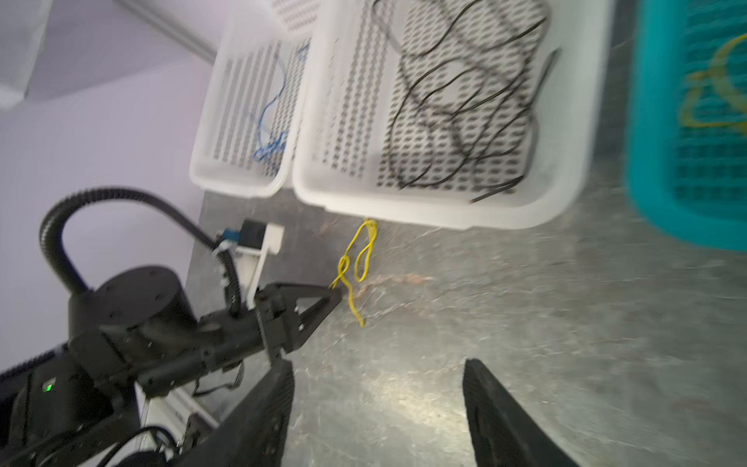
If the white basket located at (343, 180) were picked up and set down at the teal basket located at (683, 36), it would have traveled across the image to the right.
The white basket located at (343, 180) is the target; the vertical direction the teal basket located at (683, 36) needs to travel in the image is down.
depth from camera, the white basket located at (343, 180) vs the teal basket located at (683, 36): farther
